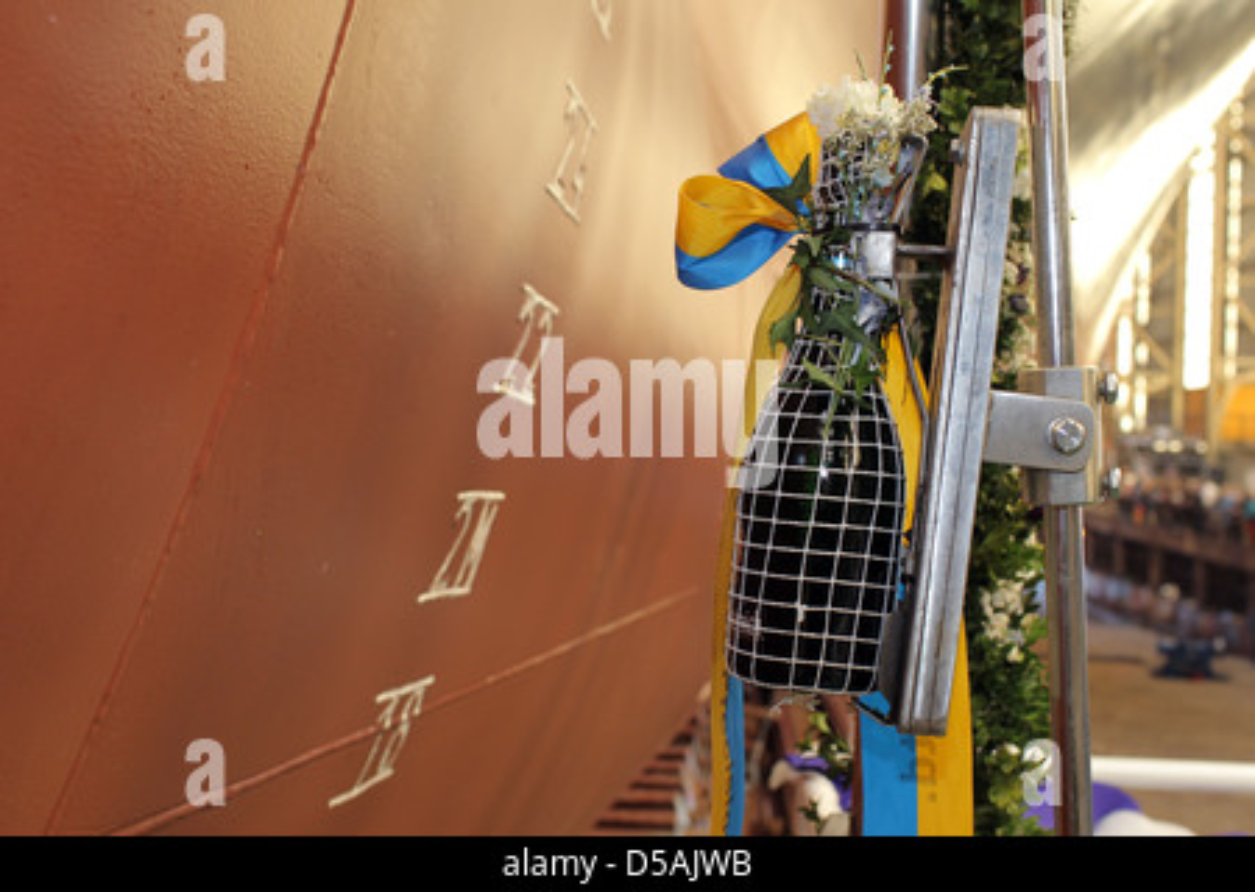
the white flower near (854, 107) distance to camera	38.4 in.
